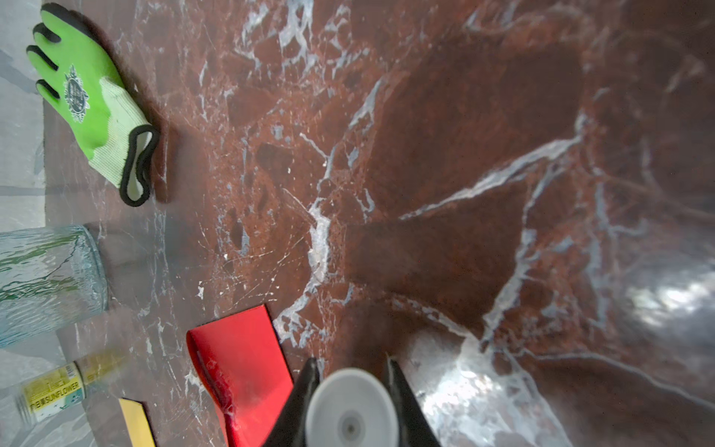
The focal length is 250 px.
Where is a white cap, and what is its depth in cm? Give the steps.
Position in the image: (351, 418)
Edge pixels: (308, 407), (394, 407)
Apparent size = 394 − 308 = 86 px
Physical size ≈ 2.4 cm
Distance = focal length × physical size ÷ apparent size = 250 × 2.4 ÷ 86 = 7.0 cm
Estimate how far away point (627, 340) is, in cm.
7.3
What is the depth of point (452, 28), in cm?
8.5
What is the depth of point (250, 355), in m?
0.176
